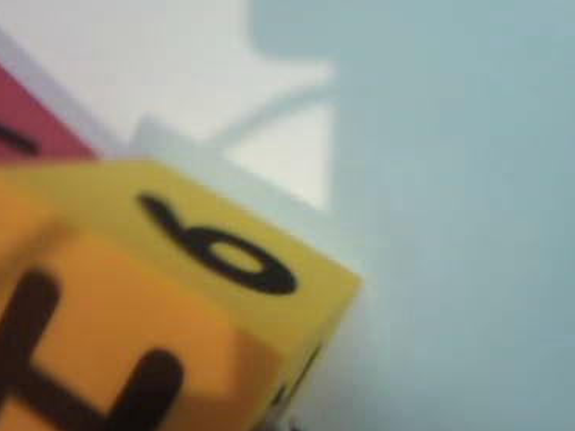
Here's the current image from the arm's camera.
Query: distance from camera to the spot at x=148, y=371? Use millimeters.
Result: About 90 millimeters
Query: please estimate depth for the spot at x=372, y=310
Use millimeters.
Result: About 136 millimeters
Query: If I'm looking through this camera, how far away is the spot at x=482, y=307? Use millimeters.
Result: About 130 millimeters
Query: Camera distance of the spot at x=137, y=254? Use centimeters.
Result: About 9.2 centimeters
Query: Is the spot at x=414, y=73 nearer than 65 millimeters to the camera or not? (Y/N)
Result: N
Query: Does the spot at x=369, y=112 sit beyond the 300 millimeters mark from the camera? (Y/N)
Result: N
